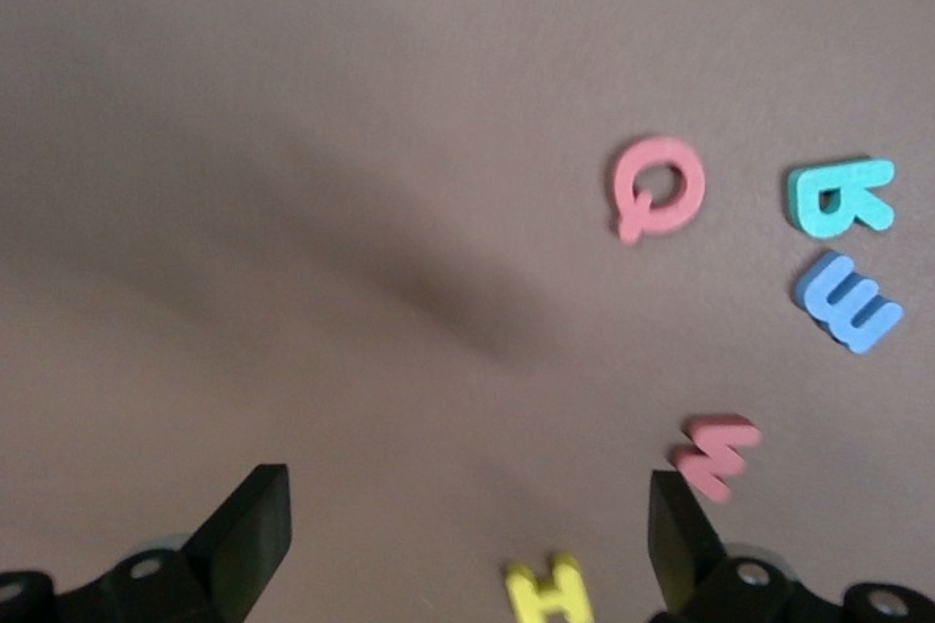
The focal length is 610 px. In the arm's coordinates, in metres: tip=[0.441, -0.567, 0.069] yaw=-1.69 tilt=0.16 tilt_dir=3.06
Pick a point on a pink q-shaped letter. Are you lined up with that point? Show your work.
Pink q-shaped letter: at (639, 218)
Going straight down, the gripper lands at: (481, 379)
Error right in the picture ≈ 0.059 m
Error up in the picture ≈ 0.063 m
Picture right, in the arm's axes = (cos(yaw), sin(yaw)) = (cos(-1.69), sin(-1.69)) = (-0.119, -0.993)
Picture up, in the arm's axes = (-sin(yaw), cos(yaw)) = (0.993, -0.119)
Move = error right × picture right + error up × picture up = 0.059 × (-0.119, -0.993) + 0.063 × (0.993, -0.119) = (0.056, -0.066) m
New position = tip + move = (0.441, -0.567) + (0.056, -0.066) = (0.497, -0.633) m
Distance to move = √(0.056² + (-0.066)²) = 0.087 m
Lined up (within 0.02 m)? 0.087 ≥ 0.02, so no
